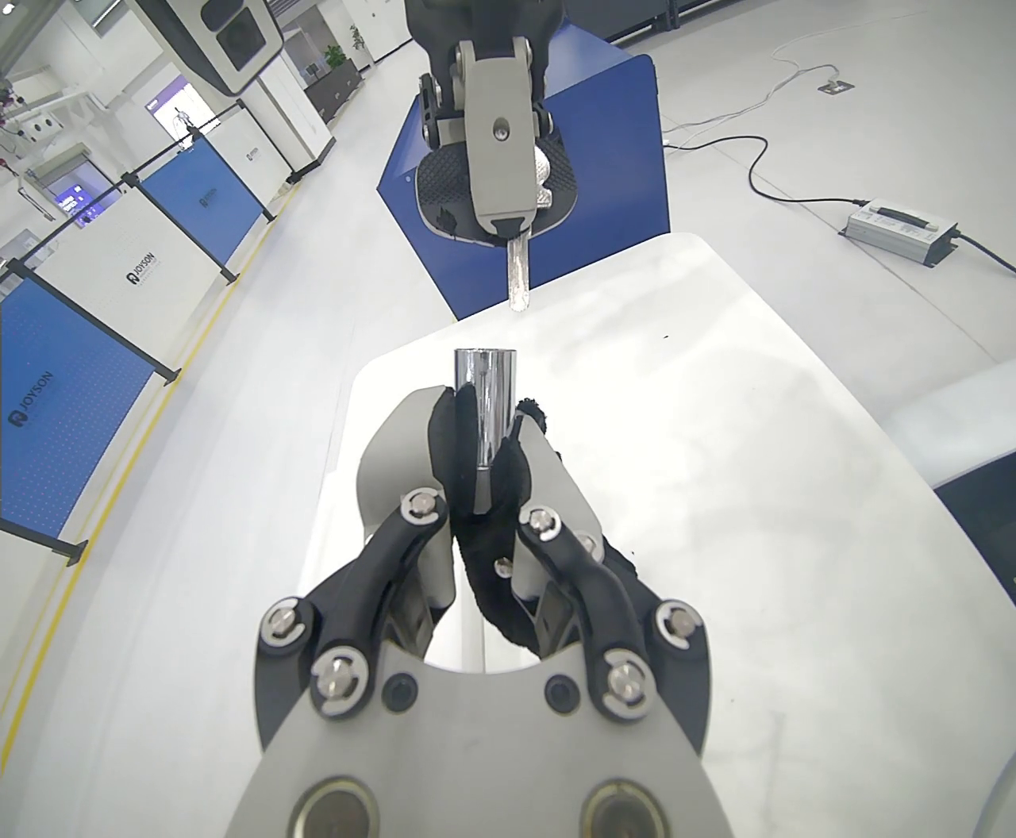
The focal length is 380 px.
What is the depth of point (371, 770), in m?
0.05
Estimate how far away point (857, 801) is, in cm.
19.1
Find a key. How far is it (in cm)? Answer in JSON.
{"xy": [519, 274], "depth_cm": 14.1}
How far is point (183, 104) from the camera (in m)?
4.10
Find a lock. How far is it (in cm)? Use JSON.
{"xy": [483, 373], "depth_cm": 11.7}
